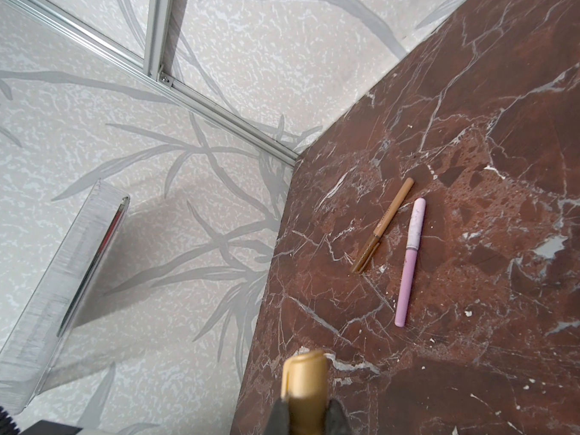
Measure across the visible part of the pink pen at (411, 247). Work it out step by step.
Real size ≈ 14.0 cm
Edge pixels: (399, 326), (420, 197)
Size in the image = √((420 − 399)² + (326 − 197)²) = 131 px
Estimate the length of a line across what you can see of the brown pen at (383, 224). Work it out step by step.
Real size ≈ 13.7 cm
Edge pixels: (355, 272), (412, 179)
Size in the image = √((412 − 355)² + (272 − 179)²) = 109 px
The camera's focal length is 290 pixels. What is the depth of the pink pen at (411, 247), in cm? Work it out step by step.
Depth = focal length × real size / size in the image = 290 × 14.0 / 131 = 31.0 cm
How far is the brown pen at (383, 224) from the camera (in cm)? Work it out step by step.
Depth = focal length × real size / size in the image = 290 × 13.7 / 109 = 36.4 cm
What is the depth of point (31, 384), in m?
0.428
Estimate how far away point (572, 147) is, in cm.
23.1
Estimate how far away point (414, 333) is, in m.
0.297
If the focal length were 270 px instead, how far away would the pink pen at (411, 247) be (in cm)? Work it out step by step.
Depth = focal length × real size / size in the image = 270 × 14.0 / 131 = 28.9 cm
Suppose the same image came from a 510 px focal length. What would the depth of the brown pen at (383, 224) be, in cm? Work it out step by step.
Depth = focal length × real size / size in the image = 510 × 13.7 / 109 = 64.1 cm
